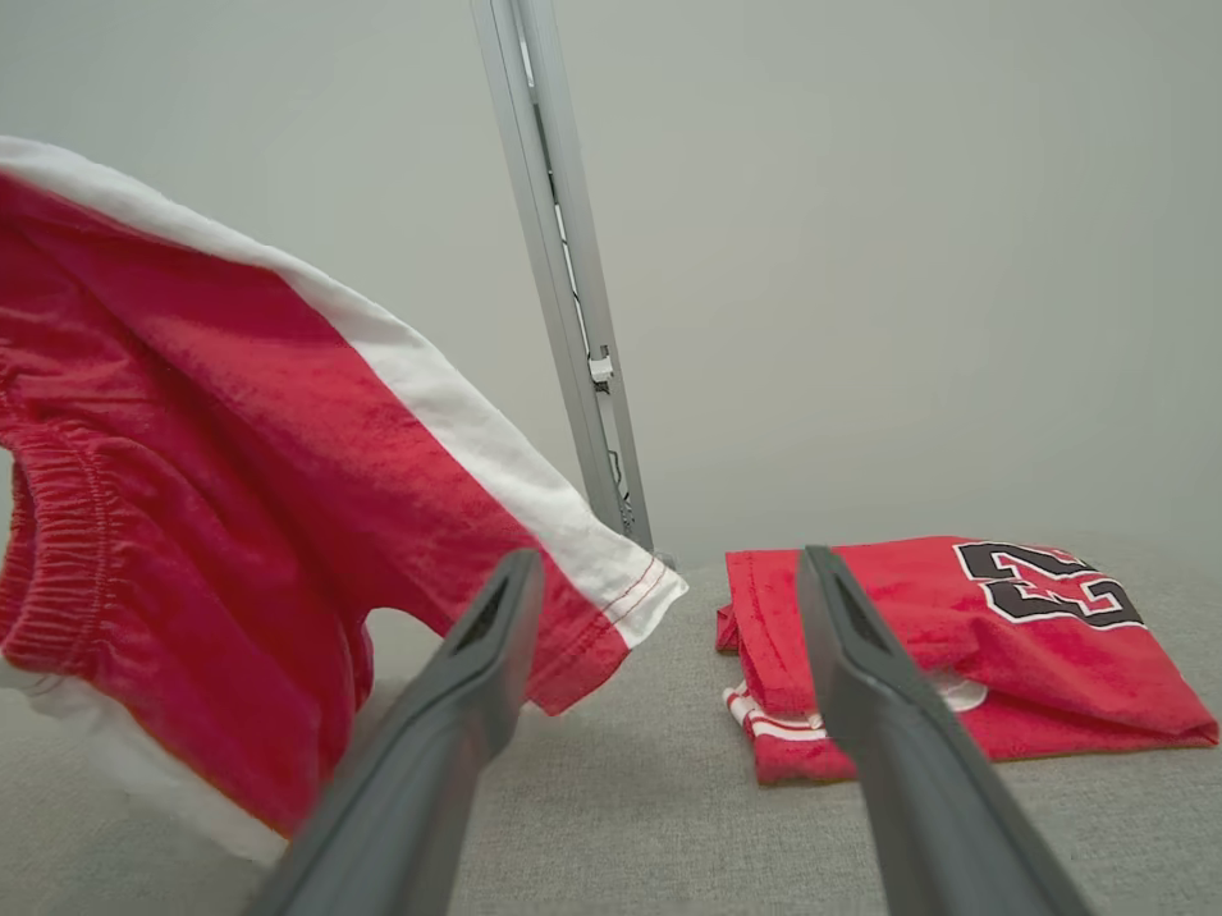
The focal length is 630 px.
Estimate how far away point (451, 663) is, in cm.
8.0
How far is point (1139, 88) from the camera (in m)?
0.589
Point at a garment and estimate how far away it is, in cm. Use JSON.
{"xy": [201, 447], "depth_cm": 20.9}
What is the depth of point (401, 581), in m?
0.223
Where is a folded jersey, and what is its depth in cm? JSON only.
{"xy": [994, 640], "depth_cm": 27.8}
